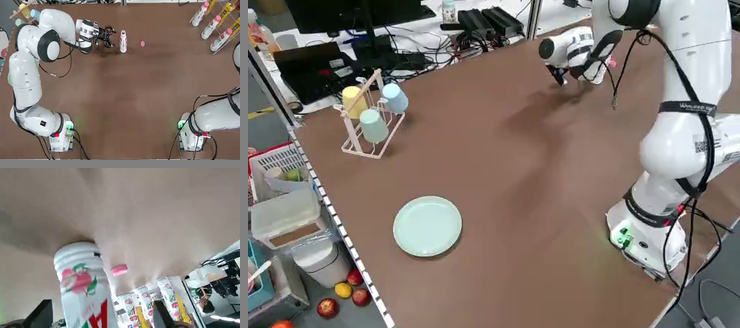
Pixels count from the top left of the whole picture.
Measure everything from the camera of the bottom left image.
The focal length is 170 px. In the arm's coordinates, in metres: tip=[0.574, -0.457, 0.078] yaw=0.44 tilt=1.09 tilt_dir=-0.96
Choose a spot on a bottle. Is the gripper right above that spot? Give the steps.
Bottle: at (86, 302)
Where the gripper would land: (80, 224)
Gap right in the image ~ -0.021 m, ignoring height (the point only appears right of the landing spot because of the viewpoint)
Gap up in the image ~ -0.039 m
Image right, in the arm's axes = (cos(yaw), sin(yaw)) = (cos(0.44), sin(0.44)) = (0.905, 0.426)
Image up, in the arm's axes = (-sin(yaw), cos(yaw)) = (-0.426, 0.905)
Move = gap right * image right + gap up * image up = -0.021 * (0.905, 0.426) + (-0.039) * (-0.426, 0.905) = (-0.002, -0.044) m
Goal = tip + move = (0.574, -0.457) + (-0.002, -0.044) = (0.572, -0.501) m
Distance to move = sqrt((-0.002)**2 + (-0.044)**2) = 0.044 m
Lined up (within 0.02 m)? 0.044 >= 0.02, so no
